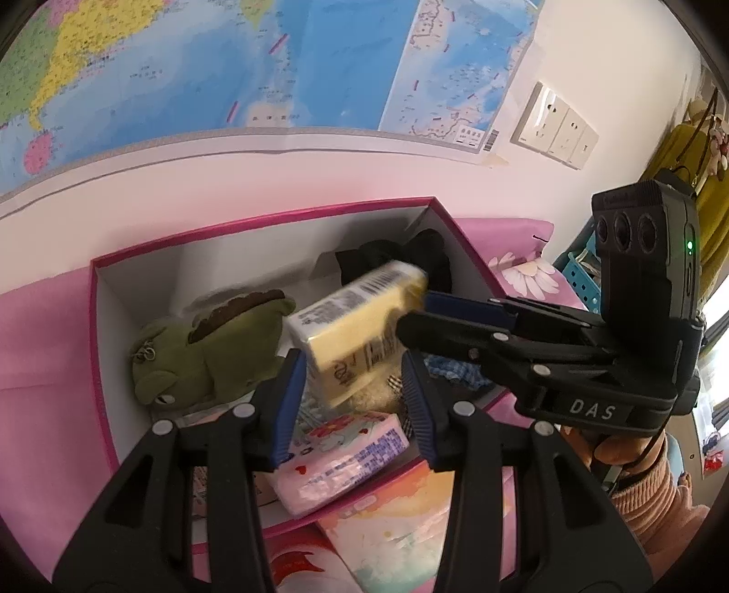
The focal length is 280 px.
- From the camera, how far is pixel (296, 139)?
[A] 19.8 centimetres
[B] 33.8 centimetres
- [A] 19.8 centimetres
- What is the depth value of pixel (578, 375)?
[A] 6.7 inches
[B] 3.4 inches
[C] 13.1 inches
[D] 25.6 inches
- [B] 3.4 inches
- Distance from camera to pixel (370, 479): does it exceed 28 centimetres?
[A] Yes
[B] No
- [B] No
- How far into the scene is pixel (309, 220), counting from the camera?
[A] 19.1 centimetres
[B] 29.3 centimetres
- [A] 19.1 centimetres
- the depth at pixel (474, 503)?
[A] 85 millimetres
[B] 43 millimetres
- [B] 43 millimetres
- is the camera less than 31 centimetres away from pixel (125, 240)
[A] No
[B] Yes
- [B] Yes
